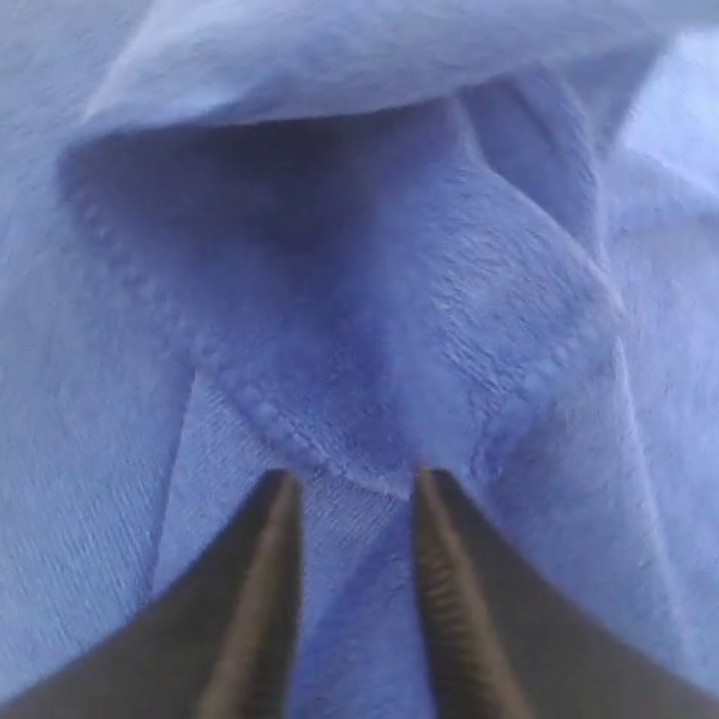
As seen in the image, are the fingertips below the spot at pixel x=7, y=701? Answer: no
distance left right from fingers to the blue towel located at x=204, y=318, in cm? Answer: 3.1 centimetres left
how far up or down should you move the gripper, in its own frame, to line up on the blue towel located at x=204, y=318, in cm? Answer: 2.1 centimetres up
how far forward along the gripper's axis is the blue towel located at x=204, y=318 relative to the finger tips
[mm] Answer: 40 millimetres
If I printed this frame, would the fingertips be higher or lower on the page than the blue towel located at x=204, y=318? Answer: lower
